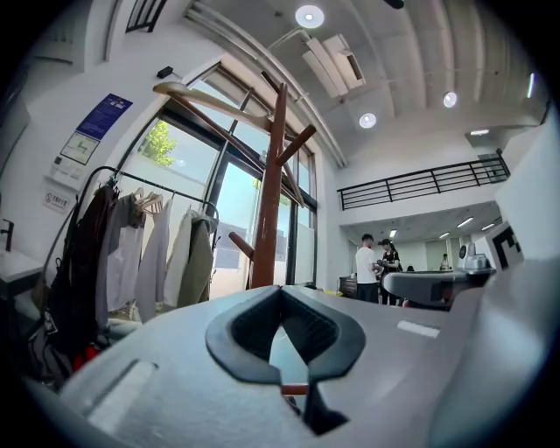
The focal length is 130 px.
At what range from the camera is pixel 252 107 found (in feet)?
6.718

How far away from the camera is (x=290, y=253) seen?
7.528ft

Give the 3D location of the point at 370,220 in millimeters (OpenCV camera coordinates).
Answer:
(2564, -60, 3284)

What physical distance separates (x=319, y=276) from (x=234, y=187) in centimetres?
247.7

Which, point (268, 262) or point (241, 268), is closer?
point (268, 262)

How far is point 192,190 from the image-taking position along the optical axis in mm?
1211

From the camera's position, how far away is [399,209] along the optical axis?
285.1cm

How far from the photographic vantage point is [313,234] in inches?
121.44

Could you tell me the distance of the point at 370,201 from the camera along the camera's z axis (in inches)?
135.49

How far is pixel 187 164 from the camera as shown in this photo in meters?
1.183

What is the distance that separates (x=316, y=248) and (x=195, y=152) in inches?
113.35

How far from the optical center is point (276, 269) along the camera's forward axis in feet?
6.550

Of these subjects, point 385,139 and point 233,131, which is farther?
point 385,139

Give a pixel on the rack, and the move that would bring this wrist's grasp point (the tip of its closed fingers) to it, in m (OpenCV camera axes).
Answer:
(266, 200), offset (-0.027, -0.087, 0.088)

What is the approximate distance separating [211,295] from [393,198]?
459.7 cm

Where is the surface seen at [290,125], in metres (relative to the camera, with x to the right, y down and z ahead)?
(0.301, -2.517, 2.946)

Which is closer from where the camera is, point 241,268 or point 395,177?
point 241,268

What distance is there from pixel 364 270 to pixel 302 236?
4.409ft
